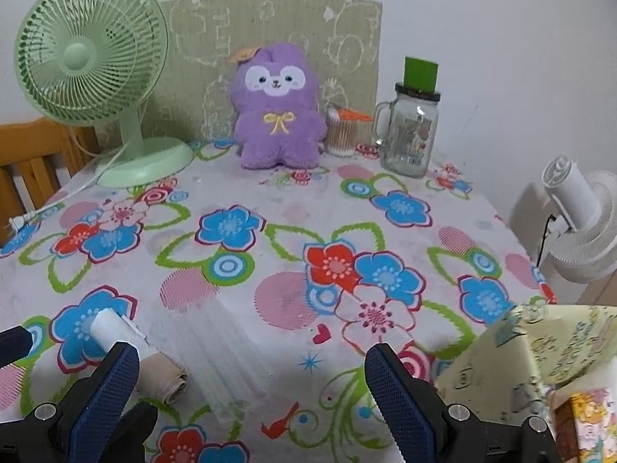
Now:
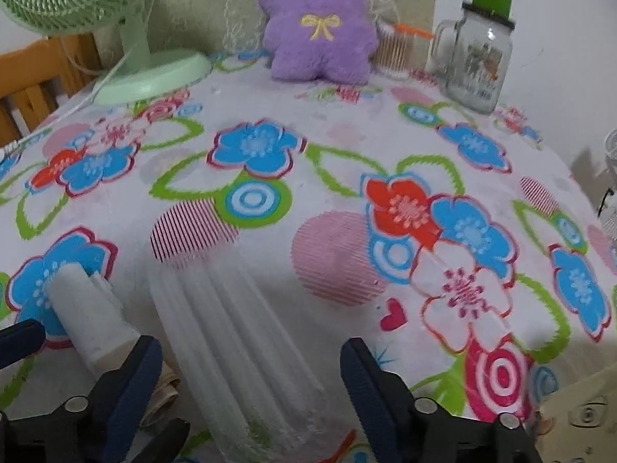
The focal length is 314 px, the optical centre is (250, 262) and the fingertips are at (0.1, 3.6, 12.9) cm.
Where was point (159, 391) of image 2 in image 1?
[174, 380]
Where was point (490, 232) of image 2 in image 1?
[402, 274]
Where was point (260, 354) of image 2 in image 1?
[237, 359]
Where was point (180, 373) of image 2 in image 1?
[187, 371]
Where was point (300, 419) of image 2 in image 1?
[261, 395]
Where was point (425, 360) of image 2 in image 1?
[344, 360]
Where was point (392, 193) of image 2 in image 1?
[326, 255]
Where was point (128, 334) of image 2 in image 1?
[151, 352]
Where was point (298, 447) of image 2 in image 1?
[261, 412]
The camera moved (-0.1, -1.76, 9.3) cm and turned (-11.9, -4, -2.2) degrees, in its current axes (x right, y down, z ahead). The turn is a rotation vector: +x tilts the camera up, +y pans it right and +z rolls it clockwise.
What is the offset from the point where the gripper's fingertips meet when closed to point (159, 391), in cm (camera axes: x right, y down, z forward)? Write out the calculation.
Match in image 1: (174, 380)
Lens distortion: large, but it mostly cancels out here
With the camera's turn undone = (174, 380) rotated by (11.9, 4, 2.2) degrees = (197, 307)
Parallax in y = 307 − 391 = -84 px
Pixels from centre = 307 − 262 = 45 px
Depth = (focal length × move down − pixels from centre × move ahead) / parallax = (314 × (-1.76) − 45 × 9.3) / (-84) = (-552.64 − 418.5) / (-84) = -971.14 / (-84) = 11.6 cm
Right of the camera ≈ -3.7 cm
Down from the camera ≈ 5.3 cm
From the fingertips = (right, down, depth) − fingertips = (-3.7, 5.3, 11.6) − (0.1, 3.6, 12.9) = (-3.8, 1.7, -1.3) cm
Between the fingers? maybe
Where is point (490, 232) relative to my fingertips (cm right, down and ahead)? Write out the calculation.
Match in image 1: (402, 274)
Lens distortion: too large to triangulate
Depth ≈ 17.0 cm
Right of the camera ≈ 16.6 cm
Down from the camera ≈ -2.1 cm
From the fingertips = (right, down, depth) − fingertips = (16.6, -2.1, 17.0) − (0.1, 3.6, 12.9) = (16.5, -5.7, 4.1) cm
Between the fingers? no
